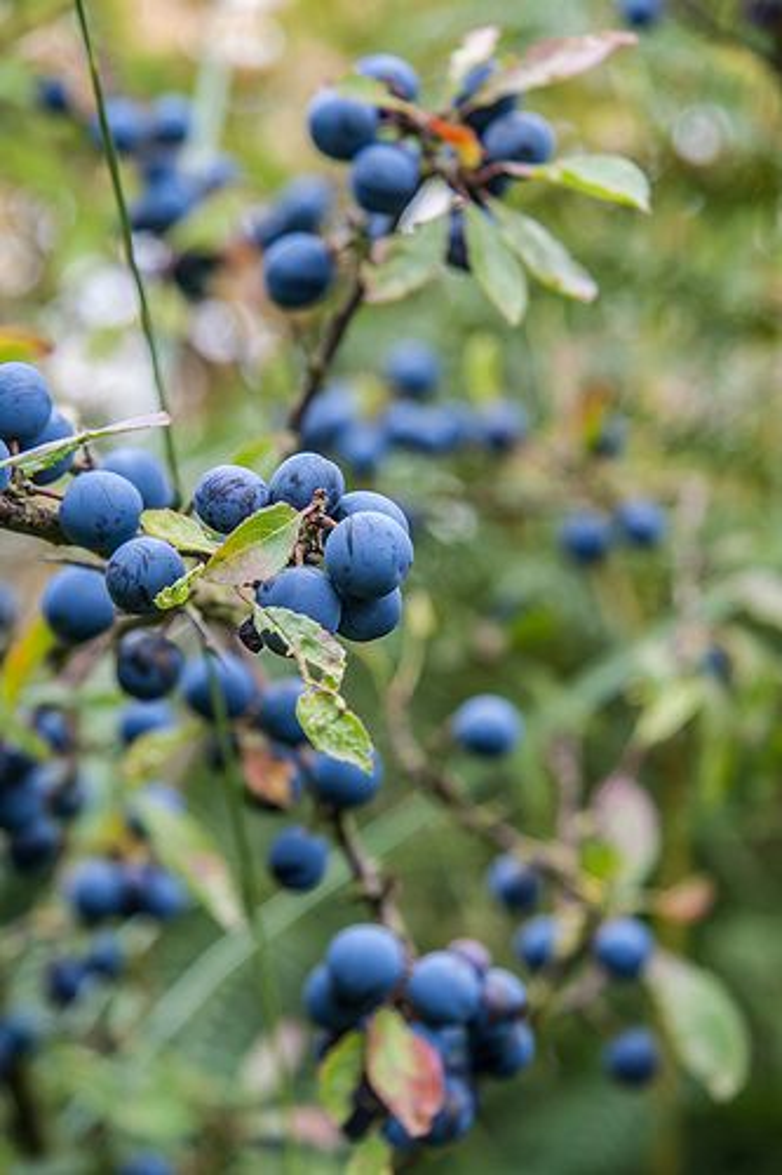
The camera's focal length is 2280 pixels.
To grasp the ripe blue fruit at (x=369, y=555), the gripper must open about 1.2 cm.
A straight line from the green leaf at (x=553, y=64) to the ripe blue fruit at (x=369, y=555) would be 12.8 cm long.
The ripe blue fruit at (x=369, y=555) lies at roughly 29.8 cm from the camera.
